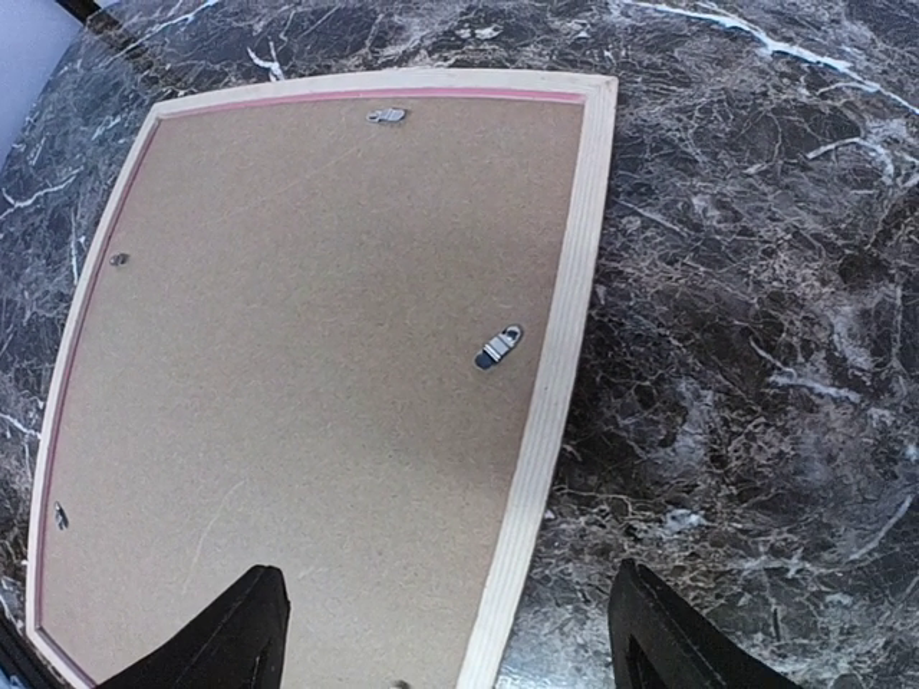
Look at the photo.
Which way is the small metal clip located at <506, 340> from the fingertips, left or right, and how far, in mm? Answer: Probably 23 millimeters to the right.
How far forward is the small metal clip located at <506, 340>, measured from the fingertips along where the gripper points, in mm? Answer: Still 115 millimeters.
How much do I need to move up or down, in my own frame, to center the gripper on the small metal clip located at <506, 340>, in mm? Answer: That's 5 millimeters up, gripper frame.
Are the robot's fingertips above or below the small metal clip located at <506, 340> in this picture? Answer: In the picture, the robot's fingertips are below the small metal clip located at <506, 340>.
